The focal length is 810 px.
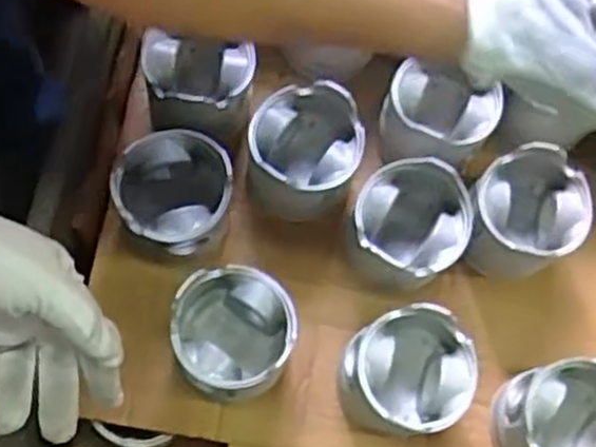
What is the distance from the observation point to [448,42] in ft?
1.335

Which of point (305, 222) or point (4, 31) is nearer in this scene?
point (305, 222)

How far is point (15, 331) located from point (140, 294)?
0.806 feet

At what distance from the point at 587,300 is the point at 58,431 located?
474mm

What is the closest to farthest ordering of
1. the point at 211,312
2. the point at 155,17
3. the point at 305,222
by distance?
1. the point at 155,17
2. the point at 211,312
3. the point at 305,222

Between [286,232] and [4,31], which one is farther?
[4,31]

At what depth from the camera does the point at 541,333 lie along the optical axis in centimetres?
71.0

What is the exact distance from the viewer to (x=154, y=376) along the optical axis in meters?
0.656

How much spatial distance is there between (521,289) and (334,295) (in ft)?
0.543

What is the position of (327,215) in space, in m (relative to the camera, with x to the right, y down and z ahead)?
(0.026, -0.007, 0.707)

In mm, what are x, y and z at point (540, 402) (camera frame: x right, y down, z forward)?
(182, 134, 615)

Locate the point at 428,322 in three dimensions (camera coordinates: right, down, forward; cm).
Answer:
(10.3, 7.8, 64.7)

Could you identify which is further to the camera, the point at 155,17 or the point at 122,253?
the point at 122,253

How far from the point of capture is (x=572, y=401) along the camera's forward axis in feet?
2.168

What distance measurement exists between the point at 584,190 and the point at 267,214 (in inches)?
10.38

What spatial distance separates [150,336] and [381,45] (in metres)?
0.359

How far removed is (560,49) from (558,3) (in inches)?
0.84

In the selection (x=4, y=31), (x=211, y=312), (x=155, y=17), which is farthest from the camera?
(x=4, y=31)

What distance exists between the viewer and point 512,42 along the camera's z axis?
385 millimetres

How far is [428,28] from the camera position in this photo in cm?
39.9

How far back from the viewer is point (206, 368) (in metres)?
0.586

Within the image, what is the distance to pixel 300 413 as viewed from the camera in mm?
660

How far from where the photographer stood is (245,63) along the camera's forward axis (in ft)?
2.200
